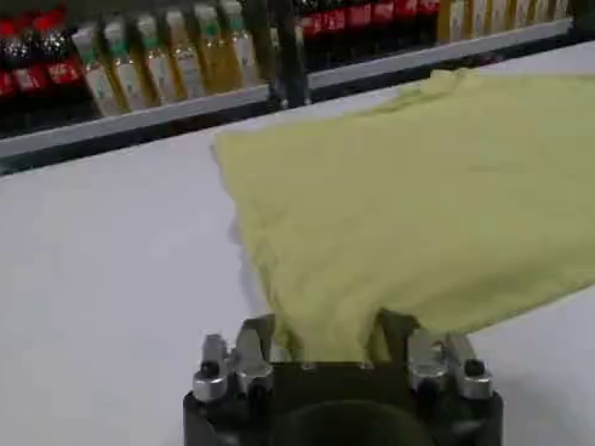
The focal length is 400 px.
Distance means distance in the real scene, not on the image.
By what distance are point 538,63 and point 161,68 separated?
0.83 metres

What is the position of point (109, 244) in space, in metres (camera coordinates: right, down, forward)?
(-0.166, 0.019, 0.355)

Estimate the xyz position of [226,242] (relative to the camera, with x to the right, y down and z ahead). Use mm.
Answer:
(-59, 17, 331)

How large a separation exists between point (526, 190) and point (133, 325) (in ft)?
1.04

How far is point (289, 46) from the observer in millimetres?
969

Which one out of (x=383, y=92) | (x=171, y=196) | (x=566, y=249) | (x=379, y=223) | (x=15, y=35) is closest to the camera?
(x=566, y=249)

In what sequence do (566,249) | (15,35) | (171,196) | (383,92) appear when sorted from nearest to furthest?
(566,249) → (171,196) → (383,92) → (15,35)

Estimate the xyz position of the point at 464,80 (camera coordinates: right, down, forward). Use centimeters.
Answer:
(25.6, -21.8, 60.7)

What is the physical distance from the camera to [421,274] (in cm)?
25.5

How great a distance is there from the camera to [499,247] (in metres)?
0.27

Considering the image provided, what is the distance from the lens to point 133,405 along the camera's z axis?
209mm

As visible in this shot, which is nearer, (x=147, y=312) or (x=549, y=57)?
(x=147, y=312)

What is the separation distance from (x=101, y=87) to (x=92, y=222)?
734 millimetres

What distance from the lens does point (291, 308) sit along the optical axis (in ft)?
0.80

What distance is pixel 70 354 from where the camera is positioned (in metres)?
0.25

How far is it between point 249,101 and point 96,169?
629 mm

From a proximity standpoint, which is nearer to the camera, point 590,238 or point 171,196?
point 590,238

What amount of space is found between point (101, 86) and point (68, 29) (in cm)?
14.9

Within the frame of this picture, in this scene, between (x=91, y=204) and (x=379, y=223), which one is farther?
(x=91, y=204)

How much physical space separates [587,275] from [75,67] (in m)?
1.09

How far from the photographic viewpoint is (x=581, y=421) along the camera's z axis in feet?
0.56

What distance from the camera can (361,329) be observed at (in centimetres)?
22.1

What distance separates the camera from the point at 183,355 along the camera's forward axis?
0.767 feet
